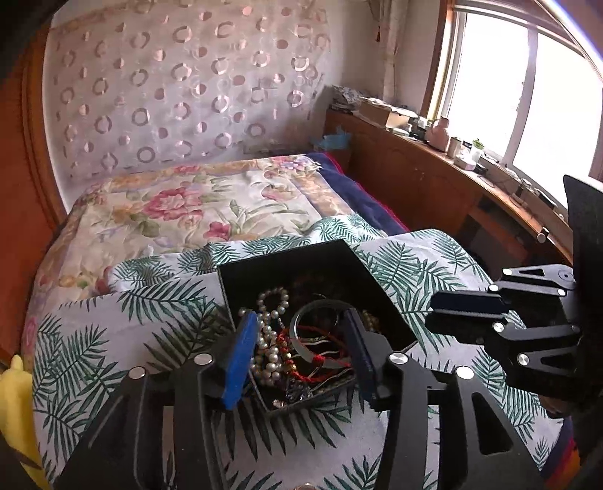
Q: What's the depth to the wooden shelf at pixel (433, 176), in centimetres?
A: around 115.2 centimetres
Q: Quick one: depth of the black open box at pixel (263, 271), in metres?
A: around 0.209 metres
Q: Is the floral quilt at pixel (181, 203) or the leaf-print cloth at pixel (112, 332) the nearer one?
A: the leaf-print cloth
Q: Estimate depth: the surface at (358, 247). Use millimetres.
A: around 313 millimetres
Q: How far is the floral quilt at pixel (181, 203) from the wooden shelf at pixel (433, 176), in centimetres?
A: around 132.7 centimetres
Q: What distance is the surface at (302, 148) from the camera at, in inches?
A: around 77.2 inches
